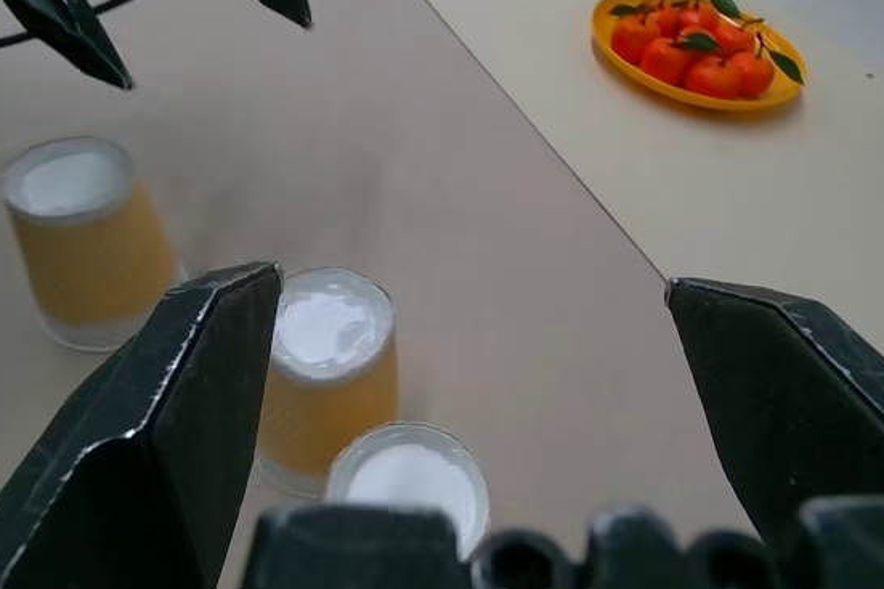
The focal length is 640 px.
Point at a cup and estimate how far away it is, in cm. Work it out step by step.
Pixel: (103, 265)
Edge pixels: (26, 268), (155, 213)
Apparent size = √((155 - 26)² + (268 - 213)²) = 140 px
True size ≈ 5.8 cm
Distance from the camera = focal length × true size / apparent size = 640 × 5.8 / 140 = 26.5 cm
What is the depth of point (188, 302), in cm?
7.4
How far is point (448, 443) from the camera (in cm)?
20.9
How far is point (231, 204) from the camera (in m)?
0.377
